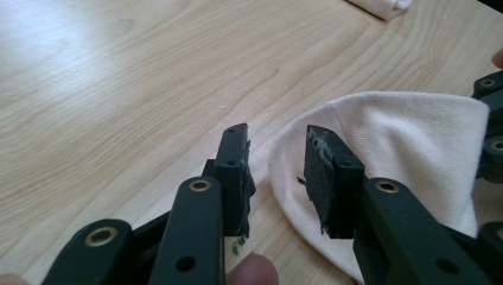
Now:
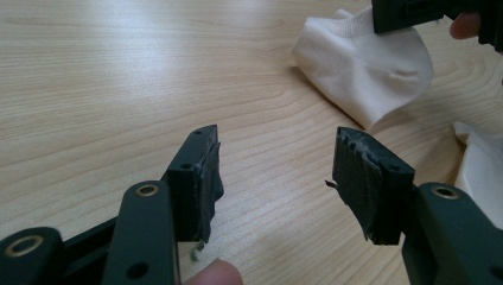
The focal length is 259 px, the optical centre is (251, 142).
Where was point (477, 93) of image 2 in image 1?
[396, 61]
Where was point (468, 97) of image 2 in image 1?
[383, 77]
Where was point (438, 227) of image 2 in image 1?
on the gripper
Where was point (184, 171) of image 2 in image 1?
on the gripper
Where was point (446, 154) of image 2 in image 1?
hidden
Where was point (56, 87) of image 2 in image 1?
out of view
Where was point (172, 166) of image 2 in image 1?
on the gripper
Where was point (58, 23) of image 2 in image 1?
out of view
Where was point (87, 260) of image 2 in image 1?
on the gripper
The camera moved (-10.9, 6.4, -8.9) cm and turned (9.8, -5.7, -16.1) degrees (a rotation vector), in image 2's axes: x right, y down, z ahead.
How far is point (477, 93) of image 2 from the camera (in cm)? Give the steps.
Same point in image 1: (396, 61)
Lens distortion: small
Corrected for the turn = (396, 61) rotated by (-9.8, 5.7, 16.1) degrees = (439, 151)
Shift in y = 151 - 93 = 58 px
Pixels from centre = 151 - 142 = 9 px
Depth = (focal length * move down - pixels from centre * move ahead) / shift = (259 * 6.4 - 9 * (-8.9)) / 58 = (1657.6 - (-80.1)) / 58 = 1737.7 / 58 = 30.0 cm
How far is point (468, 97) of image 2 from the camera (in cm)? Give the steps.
Same point in image 1: (383, 77)
Lens distortion: small
Corrected for the turn = (383, 77) rotated by (-9.8, 5.7, 16.1) degrees = (422, 164)
Shift in y = 164 - 97 = 67 px
Pixels from centre = 164 - 142 = 22 px
Depth = (focal length * move down - pixels from centre * move ahead) / shift = (259 * 6.4 - 22 * (-8.9)) / 67 = (1657.6 - (-195.8)) / 67 = 1853.4 / 67 = 27.7 cm
